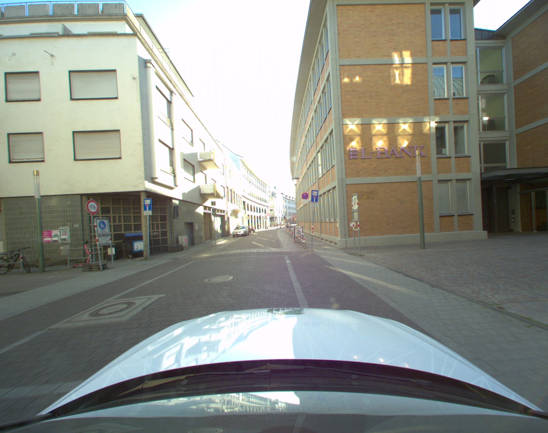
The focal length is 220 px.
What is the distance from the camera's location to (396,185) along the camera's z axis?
39.9ft

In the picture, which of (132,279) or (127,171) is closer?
(132,279)

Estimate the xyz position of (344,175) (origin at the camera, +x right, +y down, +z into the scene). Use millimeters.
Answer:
(3851, -2209, 12132)

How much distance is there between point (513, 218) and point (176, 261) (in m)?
21.7

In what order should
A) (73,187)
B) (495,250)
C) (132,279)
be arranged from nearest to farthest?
1. (132,279)
2. (495,250)
3. (73,187)

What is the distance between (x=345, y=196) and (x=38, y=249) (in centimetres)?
1447

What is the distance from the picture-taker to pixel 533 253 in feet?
23.5

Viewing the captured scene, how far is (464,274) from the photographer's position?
5.43 metres

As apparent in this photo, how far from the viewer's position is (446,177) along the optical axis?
39.8 feet

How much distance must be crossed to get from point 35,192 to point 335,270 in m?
15.5

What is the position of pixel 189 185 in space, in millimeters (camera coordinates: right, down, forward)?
(-6786, -2420, 18497)

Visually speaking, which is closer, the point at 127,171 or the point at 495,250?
the point at 495,250

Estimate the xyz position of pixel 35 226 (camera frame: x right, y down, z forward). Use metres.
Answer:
(-12.44, 0.55, 12.22)

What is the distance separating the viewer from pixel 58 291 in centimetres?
650

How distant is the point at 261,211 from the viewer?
242 ft

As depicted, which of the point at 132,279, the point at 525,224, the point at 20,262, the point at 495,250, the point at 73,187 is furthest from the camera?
the point at 525,224

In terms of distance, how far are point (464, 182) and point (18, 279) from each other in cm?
2137

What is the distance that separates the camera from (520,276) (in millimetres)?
4948

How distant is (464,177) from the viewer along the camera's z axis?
12142 mm

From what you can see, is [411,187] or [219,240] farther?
[219,240]

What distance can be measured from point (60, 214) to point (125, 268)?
5732 mm

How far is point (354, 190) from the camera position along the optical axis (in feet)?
39.9

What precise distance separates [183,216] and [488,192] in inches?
866
